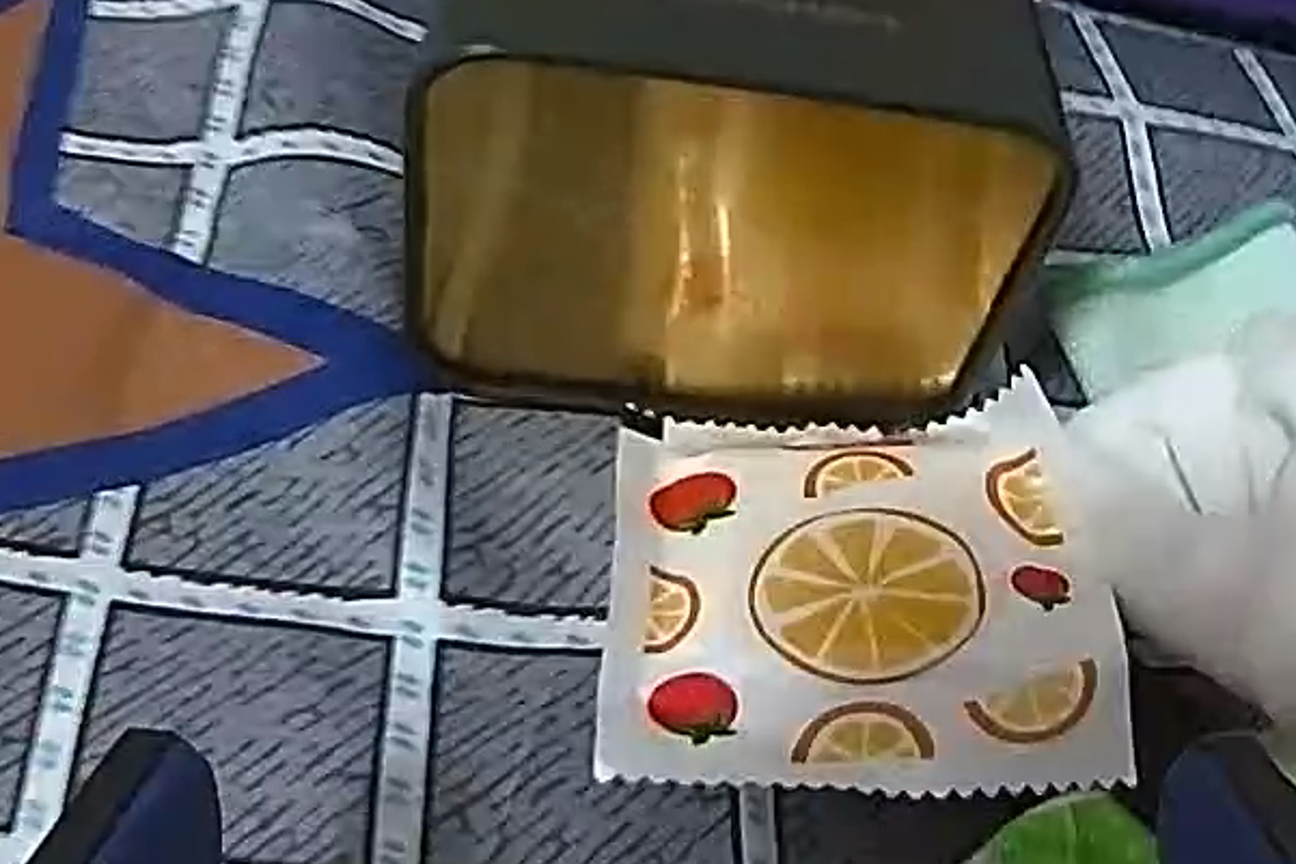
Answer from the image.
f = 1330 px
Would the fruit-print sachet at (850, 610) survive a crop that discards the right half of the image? no
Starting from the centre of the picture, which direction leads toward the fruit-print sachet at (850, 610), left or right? right
